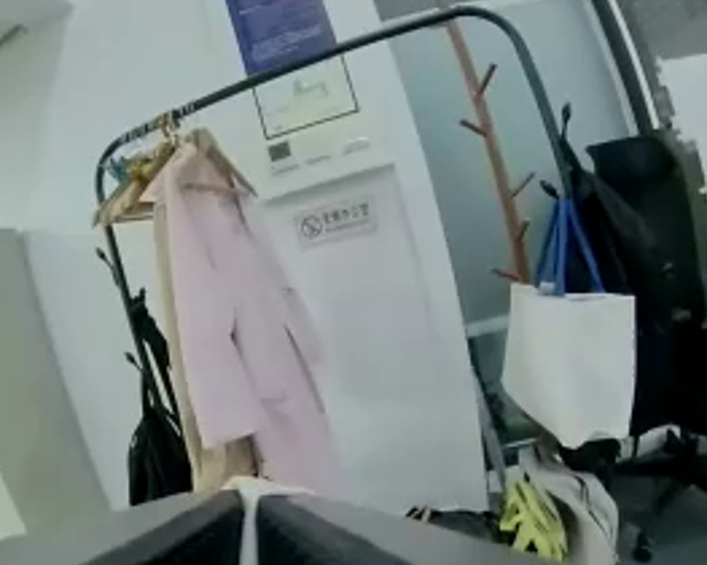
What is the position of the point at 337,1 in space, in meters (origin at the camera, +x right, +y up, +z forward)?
(-0.013, 0.881, 1.151)

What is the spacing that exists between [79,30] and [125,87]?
1.197 feet

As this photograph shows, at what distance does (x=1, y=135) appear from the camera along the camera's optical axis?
4.123 feet

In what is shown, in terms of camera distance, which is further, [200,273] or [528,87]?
[528,87]

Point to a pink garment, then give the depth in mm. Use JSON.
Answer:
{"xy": [240, 321], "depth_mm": 738}

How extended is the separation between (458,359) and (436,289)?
0.770ft

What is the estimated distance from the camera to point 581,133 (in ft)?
5.021

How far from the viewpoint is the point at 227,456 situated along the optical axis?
69.2 centimetres

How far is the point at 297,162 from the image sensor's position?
122.2 centimetres

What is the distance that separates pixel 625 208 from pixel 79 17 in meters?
1.841

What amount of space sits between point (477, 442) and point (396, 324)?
49.3 cm

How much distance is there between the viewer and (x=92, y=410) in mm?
1385

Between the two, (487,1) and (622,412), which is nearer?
(622,412)

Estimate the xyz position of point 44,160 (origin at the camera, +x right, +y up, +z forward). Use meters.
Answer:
(-1.187, 0.503, 1.263)

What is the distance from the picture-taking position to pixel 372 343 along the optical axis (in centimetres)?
131.3

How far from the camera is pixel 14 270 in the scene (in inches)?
48.39

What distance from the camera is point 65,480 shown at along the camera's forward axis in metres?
1.257

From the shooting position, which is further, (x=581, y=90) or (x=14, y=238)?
(x=581, y=90)

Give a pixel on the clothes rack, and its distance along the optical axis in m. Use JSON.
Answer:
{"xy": [337, 49], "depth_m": 0.811}
